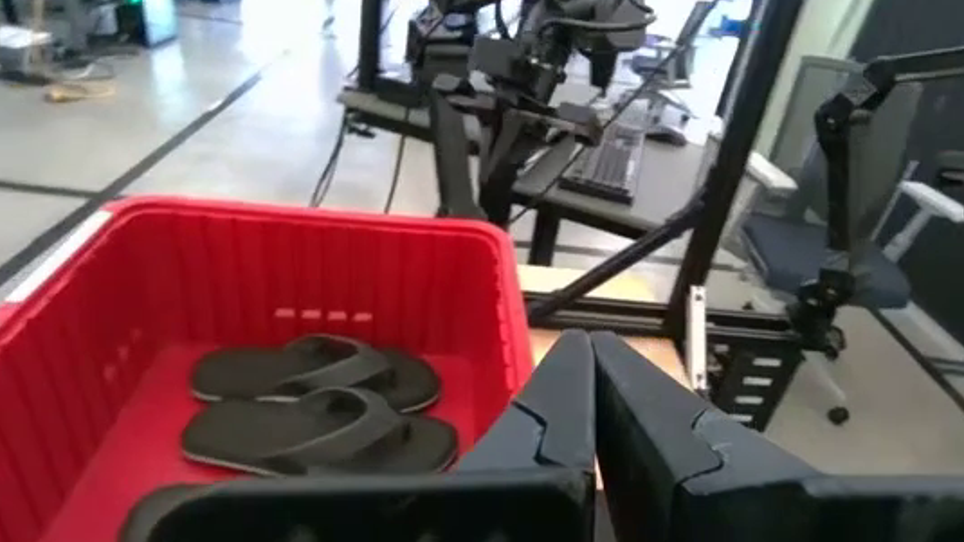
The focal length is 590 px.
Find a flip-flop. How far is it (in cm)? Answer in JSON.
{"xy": [325, 361], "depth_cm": 66.2}
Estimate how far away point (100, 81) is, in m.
3.720
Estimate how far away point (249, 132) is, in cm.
343.2
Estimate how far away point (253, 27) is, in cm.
519.2
